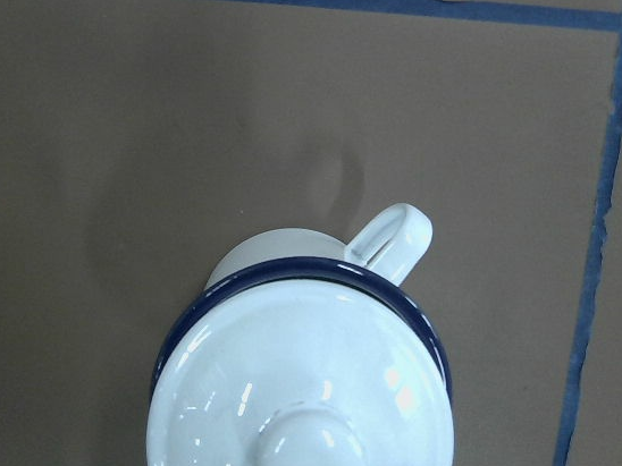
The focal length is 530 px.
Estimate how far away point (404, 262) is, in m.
0.210
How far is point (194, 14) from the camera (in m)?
0.267
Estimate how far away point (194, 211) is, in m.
0.280
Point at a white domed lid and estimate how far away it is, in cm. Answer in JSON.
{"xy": [300, 374], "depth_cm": 16.0}
